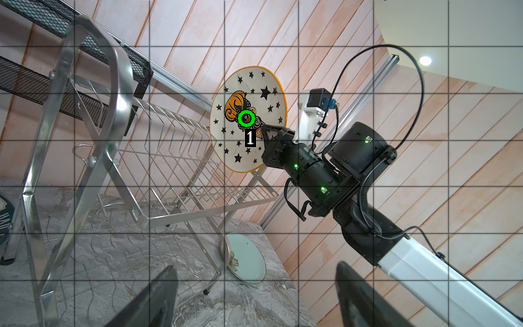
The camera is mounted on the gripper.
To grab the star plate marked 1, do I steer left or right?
Left
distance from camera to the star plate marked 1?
0.402 metres
